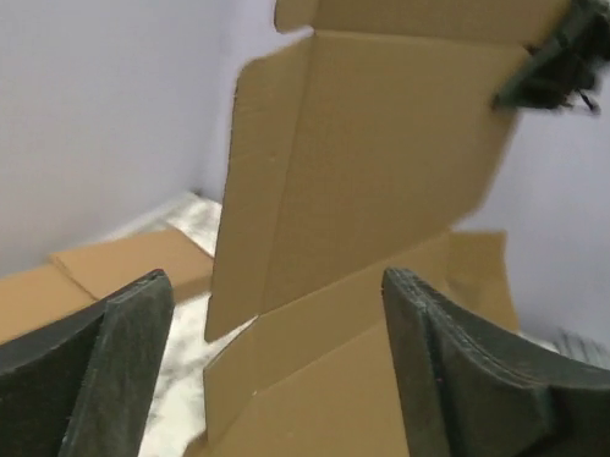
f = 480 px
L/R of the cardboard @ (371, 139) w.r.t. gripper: Right
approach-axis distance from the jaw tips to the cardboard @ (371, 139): 0.149 m
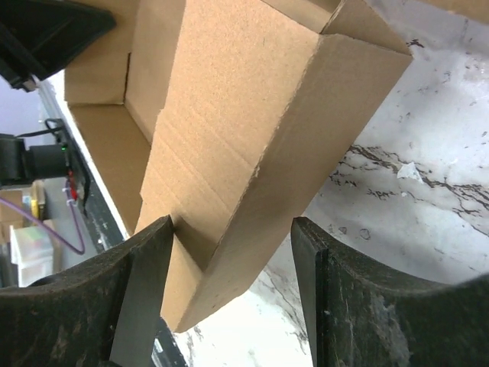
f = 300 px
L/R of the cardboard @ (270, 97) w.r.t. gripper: Right
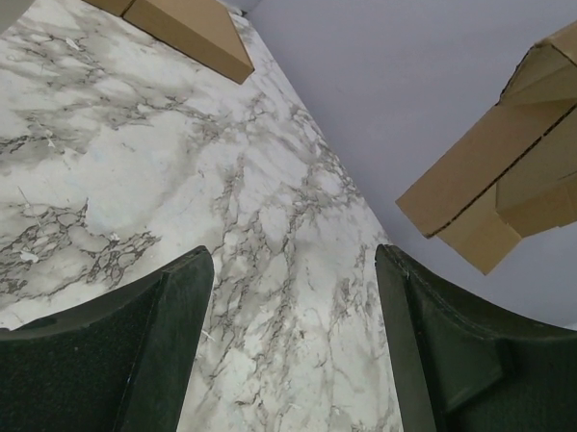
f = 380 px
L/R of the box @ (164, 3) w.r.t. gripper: Left
